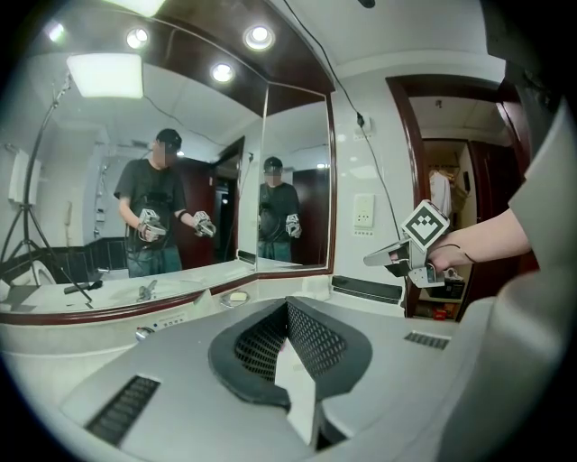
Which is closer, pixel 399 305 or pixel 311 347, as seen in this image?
pixel 311 347

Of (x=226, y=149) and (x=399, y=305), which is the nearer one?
(x=399, y=305)

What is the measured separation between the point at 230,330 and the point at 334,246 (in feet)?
2.160

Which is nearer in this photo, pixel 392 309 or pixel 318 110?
pixel 392 309

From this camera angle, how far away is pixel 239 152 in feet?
3.771

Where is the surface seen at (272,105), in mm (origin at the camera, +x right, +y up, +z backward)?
(-88, 864, -751)

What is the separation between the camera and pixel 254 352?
6.2 centimetres

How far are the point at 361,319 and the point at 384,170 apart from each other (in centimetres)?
67.1

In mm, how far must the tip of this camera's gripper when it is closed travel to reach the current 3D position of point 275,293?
552

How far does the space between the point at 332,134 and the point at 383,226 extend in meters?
0.546

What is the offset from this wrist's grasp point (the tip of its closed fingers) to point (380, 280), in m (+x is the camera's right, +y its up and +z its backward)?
(0.429, -0.182, -0.415)

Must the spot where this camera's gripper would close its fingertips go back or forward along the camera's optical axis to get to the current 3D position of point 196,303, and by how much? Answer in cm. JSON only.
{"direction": "forward", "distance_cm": 18.9}

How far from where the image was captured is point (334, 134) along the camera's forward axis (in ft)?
2.068

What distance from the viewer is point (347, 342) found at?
48 mm

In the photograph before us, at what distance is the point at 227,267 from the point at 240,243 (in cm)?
25.2

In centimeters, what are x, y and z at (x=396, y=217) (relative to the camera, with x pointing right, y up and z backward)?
(47.5, 5.0, -48.6)

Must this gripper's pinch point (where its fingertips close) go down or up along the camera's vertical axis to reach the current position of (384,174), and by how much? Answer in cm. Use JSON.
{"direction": "up", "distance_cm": 29.6}

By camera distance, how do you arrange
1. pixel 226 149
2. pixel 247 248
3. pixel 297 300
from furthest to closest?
1. pixel 226 149
2. pixel 247 248
3. pixel 297 300

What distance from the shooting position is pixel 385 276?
513mm

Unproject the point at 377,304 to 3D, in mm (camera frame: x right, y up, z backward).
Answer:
(423, -349, -506)

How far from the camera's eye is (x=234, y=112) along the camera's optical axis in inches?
38.25

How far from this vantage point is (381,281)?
20.53 inches

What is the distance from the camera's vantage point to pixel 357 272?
0.593 metres

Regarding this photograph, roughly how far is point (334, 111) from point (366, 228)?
0.685 metres

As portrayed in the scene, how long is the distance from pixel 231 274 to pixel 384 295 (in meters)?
0.883

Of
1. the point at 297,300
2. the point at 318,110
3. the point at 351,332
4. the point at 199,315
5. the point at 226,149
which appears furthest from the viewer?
the point at 226,149

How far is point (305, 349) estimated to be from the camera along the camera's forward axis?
0.242 feet
